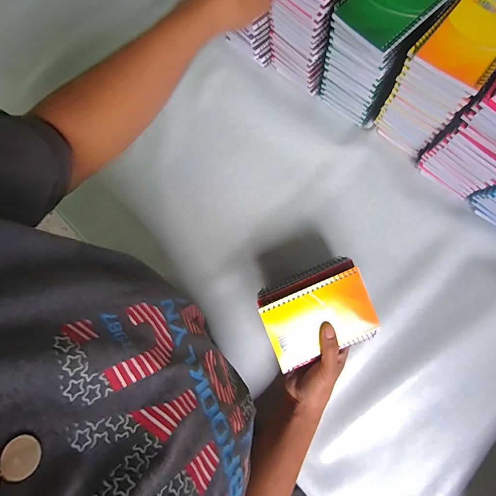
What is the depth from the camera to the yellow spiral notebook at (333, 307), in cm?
37.8
